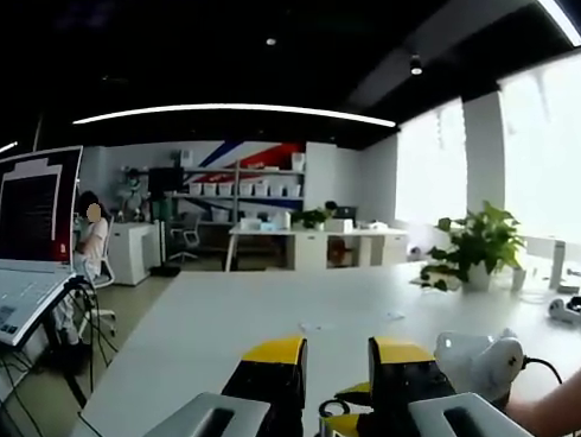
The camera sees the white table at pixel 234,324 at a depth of 0.6 m.
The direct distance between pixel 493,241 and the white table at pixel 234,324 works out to 0.9 m.
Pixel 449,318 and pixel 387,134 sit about 4.7 m from each other.
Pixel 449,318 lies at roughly 0.5 m from the camera.
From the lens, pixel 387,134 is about 4.5 m away.
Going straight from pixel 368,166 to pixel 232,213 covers 3.1 m.
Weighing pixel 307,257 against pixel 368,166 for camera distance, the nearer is pixel 307,257.
